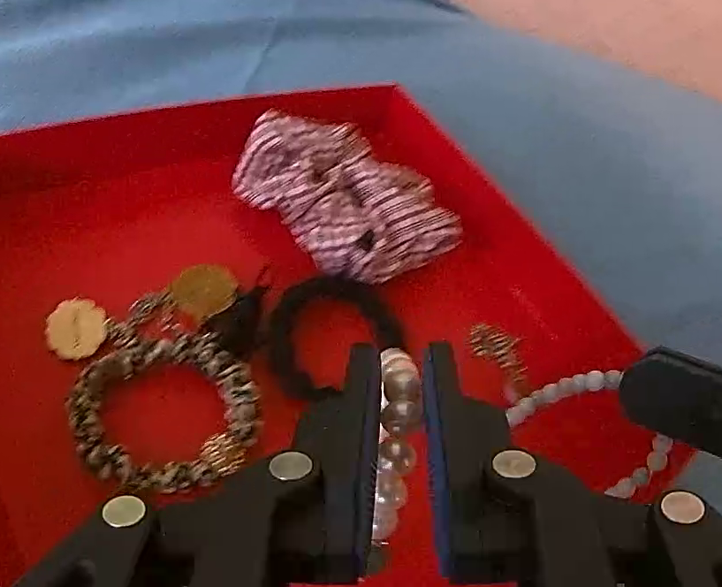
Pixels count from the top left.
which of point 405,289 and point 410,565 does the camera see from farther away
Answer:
point 405,289
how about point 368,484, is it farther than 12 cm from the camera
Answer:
No.
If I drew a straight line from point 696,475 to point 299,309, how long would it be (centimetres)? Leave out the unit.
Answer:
19.5
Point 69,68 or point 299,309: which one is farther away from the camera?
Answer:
point 69,68
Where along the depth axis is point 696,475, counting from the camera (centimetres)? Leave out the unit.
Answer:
20.9
